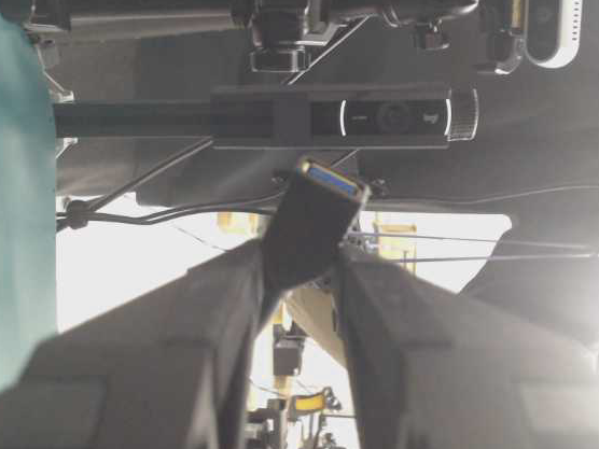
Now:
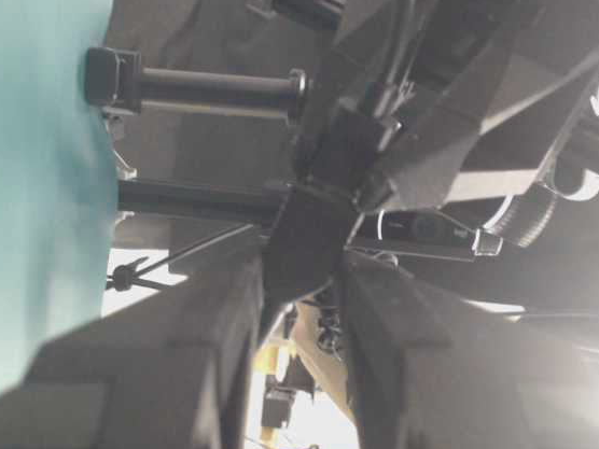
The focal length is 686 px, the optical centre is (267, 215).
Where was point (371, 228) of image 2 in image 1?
[334, 125]
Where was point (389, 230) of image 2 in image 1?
[353, 125]
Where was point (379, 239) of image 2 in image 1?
[344, 135]
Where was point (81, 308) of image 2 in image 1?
[32, 249]
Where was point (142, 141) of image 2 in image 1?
[95, 80]
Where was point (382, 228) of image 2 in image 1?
[346, 123]
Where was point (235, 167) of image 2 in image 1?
[197, 97]
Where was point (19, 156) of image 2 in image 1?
out of view
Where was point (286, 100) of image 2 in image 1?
out of view
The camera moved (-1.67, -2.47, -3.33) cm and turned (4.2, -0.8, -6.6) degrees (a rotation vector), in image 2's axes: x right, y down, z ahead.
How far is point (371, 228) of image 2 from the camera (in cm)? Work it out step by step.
In image 1: (334, 125)
Lens distortion: small
Corrected for the turn = (334, 125) rotated by (-4.2, 0.8, 6.6) degrees = (350, 184)
Shift in y = 184 − 228 = -44 px
Pixels from centre = 184 − 215 = -31 px
Depth = (focal length × move down − pixels from centre × move ahead) ÷ shift = (686 × (-2.47) − (-31) × (-3.33)) ÷ (-44) = (-1694.42 − 103.23) ÷ (-44) = -1797.65 ÷ (-44) = 40.9 cm
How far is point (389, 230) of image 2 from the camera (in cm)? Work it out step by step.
In image 1: (353, 125)
Lens distortion: small
Corrected for the turn = (353, 125) rotated by (-4.2, 0.8, 6.6) degrees = (369, 186)
Shift in y = 186 − 230 = -44 px
Pixels from centre = 186 − 215 = -29 px
Depth = (focal length × move down − pixels from centre × move ahead) ÷ shift = (686 × (-2.47) − (-29) × (-3.33)) ÷ (-44) = (-1694.42 − 96.57) ÷ (-44) = -1790.99 ÷ (-44) = 40.7 cm
